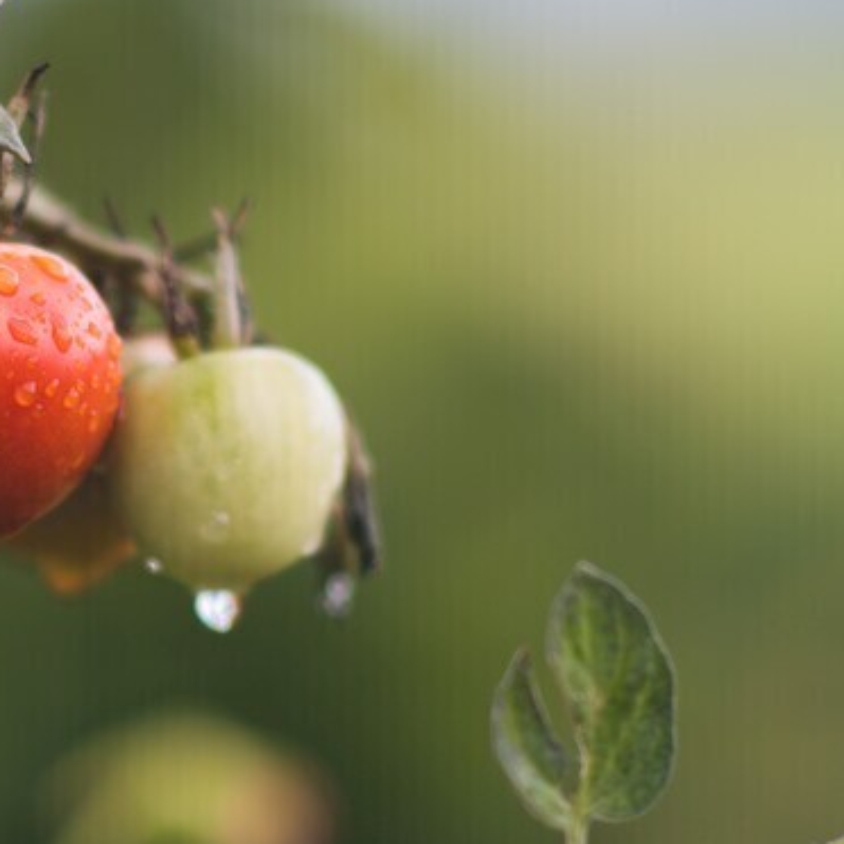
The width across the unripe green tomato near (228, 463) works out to 25 mm.
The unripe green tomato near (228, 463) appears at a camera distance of 326 mm.
